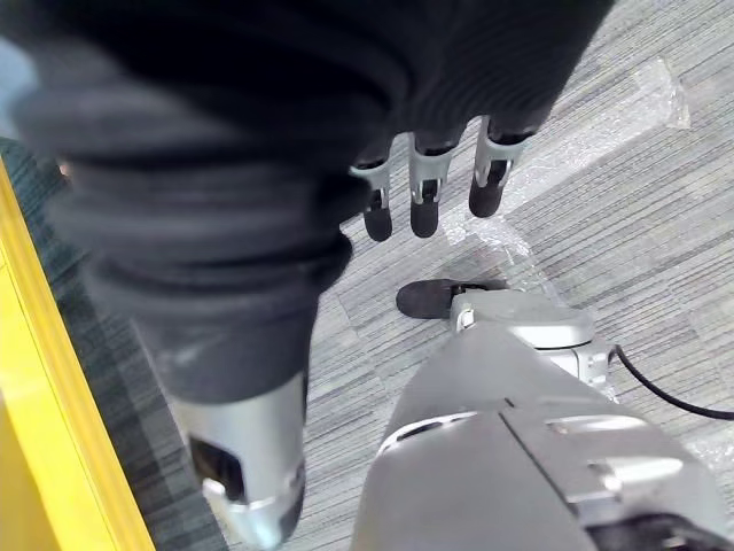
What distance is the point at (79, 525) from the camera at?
It's about 59.6 cm away.
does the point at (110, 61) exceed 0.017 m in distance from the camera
yes
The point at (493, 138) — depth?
Its depth is about 13.7 cm.
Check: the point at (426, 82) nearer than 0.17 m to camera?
yes
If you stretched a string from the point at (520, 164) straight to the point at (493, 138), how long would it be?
I get 51.1 cm.
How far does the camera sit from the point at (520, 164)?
Around 57.6 cm.
